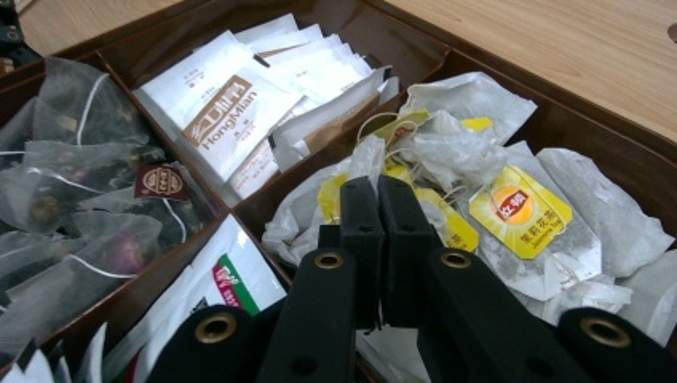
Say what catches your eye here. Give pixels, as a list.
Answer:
- yellow-tagged tea bag (446, 229)

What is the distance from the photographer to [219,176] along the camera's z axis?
16.3cm

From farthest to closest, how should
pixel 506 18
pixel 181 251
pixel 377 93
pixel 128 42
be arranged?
1. pixel 506 18
2. pixel 128 42
3. pixel 377 93
4. pixel 181 251

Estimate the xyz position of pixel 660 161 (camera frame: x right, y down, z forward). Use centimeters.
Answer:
(11.1, -1.0, 11.9)

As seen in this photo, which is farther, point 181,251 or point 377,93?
point 377,93

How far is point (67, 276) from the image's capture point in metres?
0.11

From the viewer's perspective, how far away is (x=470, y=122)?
14.9 centimetres

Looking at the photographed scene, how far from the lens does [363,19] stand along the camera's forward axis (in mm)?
195

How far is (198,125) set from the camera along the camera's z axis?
0.596ft

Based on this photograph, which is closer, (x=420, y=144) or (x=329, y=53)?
(x=420, y=144)

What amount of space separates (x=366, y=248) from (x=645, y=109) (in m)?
0.24

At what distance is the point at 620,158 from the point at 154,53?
0.742 ft

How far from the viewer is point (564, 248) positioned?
0.13m

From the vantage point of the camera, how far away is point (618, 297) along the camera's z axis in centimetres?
11.5

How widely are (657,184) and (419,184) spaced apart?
0.08 metres

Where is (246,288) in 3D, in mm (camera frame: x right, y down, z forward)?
(-27, 29, 104)

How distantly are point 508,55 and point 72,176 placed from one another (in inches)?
10.85

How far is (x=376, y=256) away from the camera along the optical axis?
0.255 feet
